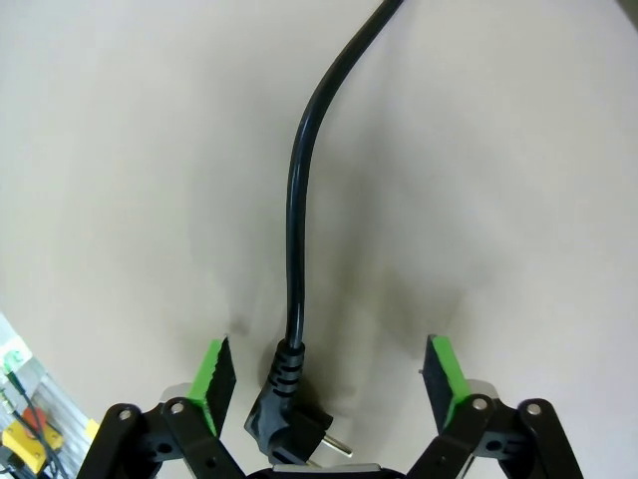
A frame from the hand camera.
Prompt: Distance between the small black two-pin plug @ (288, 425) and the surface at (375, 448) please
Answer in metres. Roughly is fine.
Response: About 0.06 m

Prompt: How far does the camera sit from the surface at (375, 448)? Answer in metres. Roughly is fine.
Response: About 0.17 m

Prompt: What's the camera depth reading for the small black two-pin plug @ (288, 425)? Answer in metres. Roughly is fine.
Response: About 0.15 m

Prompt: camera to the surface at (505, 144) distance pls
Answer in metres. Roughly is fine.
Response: About 0.13 m

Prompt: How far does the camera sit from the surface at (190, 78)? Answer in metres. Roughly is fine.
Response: About 0.14 m

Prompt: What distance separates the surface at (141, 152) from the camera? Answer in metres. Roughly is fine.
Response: About 0.14 m

